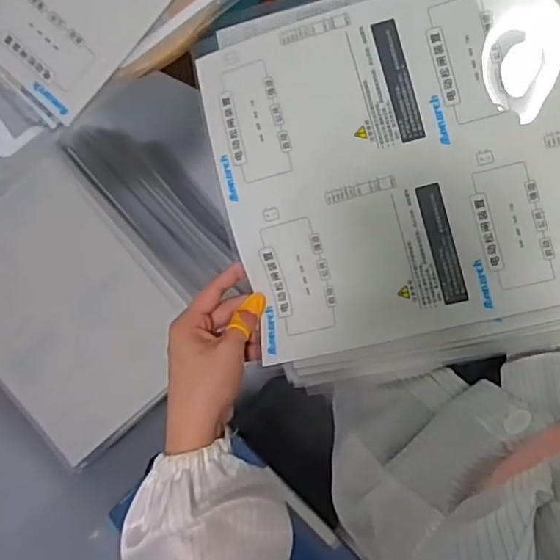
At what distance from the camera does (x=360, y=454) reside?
505 mm

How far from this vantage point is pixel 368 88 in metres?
0.421

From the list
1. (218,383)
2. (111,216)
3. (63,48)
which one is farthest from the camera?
(111,216)

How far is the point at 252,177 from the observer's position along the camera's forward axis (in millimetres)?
471

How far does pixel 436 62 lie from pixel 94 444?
2.651 feet

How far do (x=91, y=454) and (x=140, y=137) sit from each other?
53.7cm

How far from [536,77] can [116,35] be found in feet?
1.195

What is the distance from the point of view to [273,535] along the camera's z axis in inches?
18.22

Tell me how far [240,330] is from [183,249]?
0.519 metres

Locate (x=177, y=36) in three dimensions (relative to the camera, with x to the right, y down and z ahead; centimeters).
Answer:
(-9.0, -21.7, 47.8)

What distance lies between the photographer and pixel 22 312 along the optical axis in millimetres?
988

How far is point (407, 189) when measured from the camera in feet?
1.426

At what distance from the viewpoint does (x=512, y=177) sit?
399 mm

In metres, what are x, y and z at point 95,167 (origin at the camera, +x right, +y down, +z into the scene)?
(-0.290, -0.193, 0.951)

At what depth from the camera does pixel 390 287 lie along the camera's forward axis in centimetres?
46.3

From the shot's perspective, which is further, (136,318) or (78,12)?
(136,318)

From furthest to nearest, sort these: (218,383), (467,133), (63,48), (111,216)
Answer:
(111,216) → (63,48) → (218,383) → (467,133)

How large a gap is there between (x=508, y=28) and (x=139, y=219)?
2.320 ft

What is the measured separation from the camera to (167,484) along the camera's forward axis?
447 millimetres

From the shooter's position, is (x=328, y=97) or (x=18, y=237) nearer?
(x=328, y=97)

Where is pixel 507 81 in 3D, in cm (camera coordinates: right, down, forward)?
(17.6, -15.3, 38.1)

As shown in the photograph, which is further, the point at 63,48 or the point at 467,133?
the point at 63,48

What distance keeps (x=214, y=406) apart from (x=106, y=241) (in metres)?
0.525
